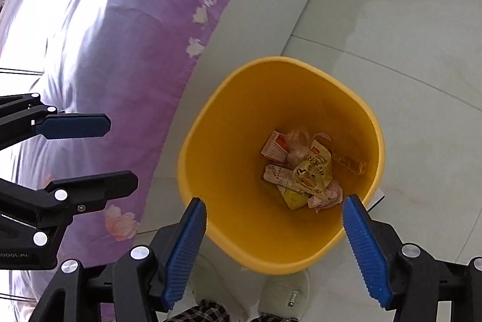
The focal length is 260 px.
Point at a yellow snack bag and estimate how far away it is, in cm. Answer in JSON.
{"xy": [313, 177], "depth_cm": 42.0}
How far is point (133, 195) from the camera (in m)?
0.324
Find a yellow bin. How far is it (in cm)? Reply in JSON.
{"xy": [278, 93], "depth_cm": 36.7}
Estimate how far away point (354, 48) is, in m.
0.637
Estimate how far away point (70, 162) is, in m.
0.257
